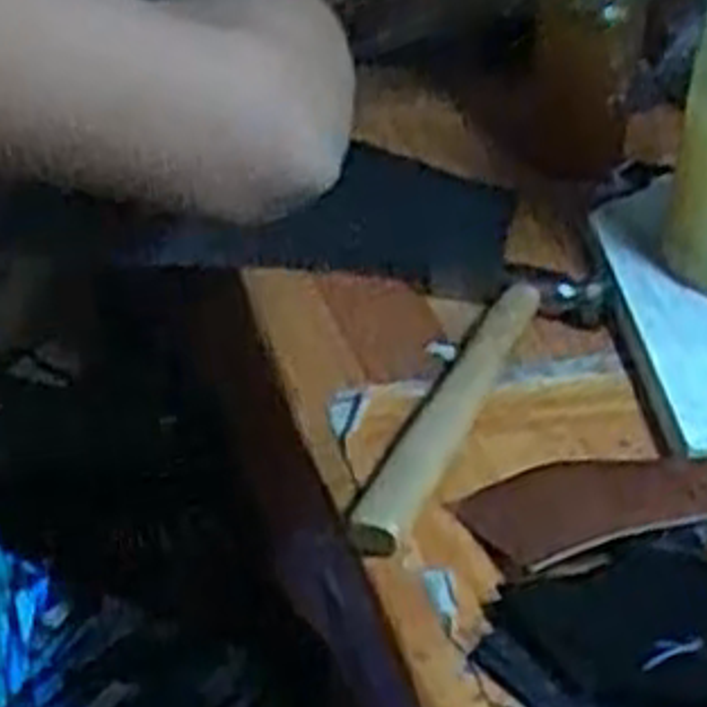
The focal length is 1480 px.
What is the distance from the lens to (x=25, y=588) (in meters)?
0.893

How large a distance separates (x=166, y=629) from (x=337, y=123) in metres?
0.418

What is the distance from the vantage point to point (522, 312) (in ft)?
2.467

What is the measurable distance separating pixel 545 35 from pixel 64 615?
1.538ft

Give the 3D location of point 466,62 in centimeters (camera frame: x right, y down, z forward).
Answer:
(7.8, -19.7, 102.4)

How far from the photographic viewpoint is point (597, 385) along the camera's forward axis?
0.715m

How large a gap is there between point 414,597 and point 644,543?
0.094 metres

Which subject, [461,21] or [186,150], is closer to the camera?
[186,150]

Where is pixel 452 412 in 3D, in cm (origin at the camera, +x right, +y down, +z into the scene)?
(4.6, 2.7, 68.8)

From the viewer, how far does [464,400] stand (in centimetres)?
69.6

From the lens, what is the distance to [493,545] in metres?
0.594

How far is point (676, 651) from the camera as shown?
519 mm

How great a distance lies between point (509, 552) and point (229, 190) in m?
0.207

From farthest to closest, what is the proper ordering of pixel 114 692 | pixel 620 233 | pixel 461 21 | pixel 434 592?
pixel 461 21 > pixel 114 692 > pixel 620 233 > pixel 434 592

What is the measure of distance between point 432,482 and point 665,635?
15.5 cm

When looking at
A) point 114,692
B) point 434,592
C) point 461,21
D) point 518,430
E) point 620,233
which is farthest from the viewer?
point 461,21

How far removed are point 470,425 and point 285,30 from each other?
0.731 feet

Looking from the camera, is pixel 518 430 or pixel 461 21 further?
pixel 461 21

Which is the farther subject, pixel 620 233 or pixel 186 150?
pixel 620 233

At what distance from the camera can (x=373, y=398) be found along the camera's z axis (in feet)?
2.270

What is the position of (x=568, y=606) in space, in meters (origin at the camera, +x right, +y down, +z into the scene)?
(0.082, 0.097, 0.560)

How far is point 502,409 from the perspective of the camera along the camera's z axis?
70.0 cm

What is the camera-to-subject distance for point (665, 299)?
30.39 inches
